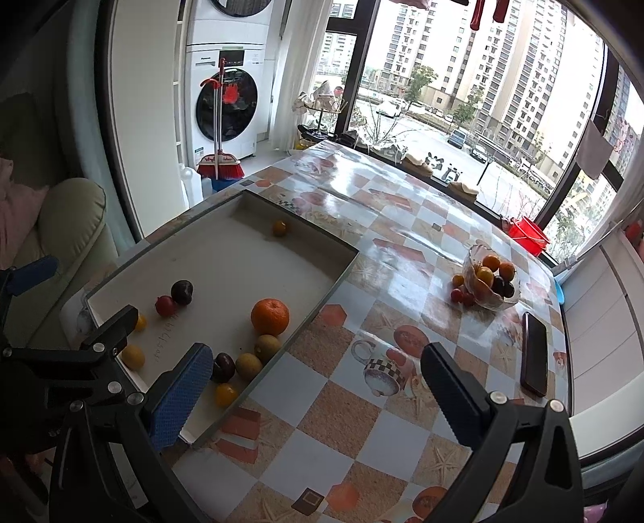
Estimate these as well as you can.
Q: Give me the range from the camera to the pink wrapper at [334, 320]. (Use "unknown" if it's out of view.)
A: unknown
Q: Pick the farther one: the shallow white tray at [242, 257] or pixel [208, 331]. (Use "unknown" if it's out of view.)
A: The shallow white tray at [242, 257].
Q: What's the range from the camera to pixel [354, 79]?
A: About 1.321 m.
Q: How far is the dark plum at [182, 291] from where the picture was taken? (Use "unknown" if it's out of view.)
A: About 0.232 m.
Q: Work out how far the red fruit at [165, 306] is from the camera's viewpoint. (Use "unknown" if it's out of view.)
A: About 0.220 m.
